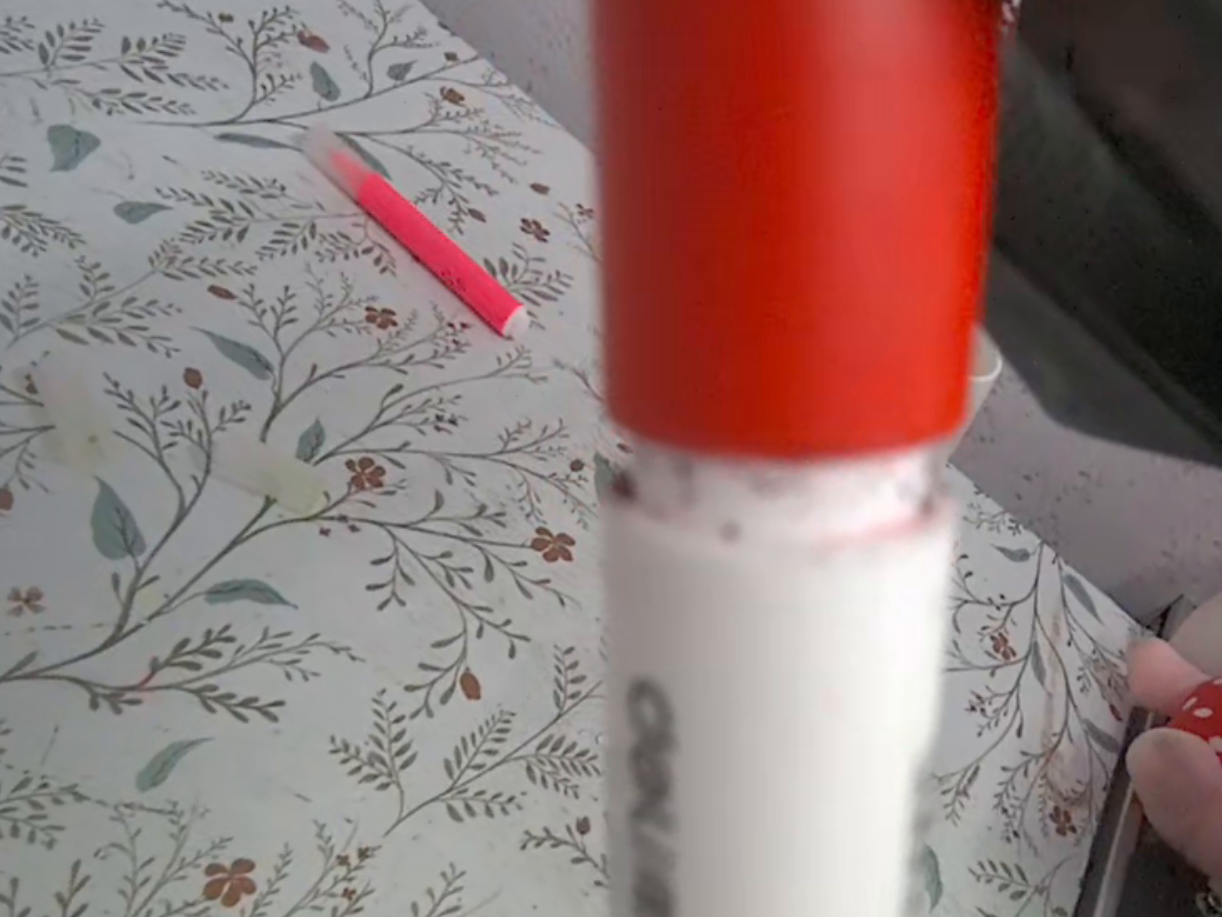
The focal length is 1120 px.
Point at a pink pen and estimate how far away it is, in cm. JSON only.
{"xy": [335, 159], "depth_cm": 52.7}
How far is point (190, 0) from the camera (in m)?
0.557
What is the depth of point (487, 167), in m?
0.599
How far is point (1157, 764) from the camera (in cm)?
51.1
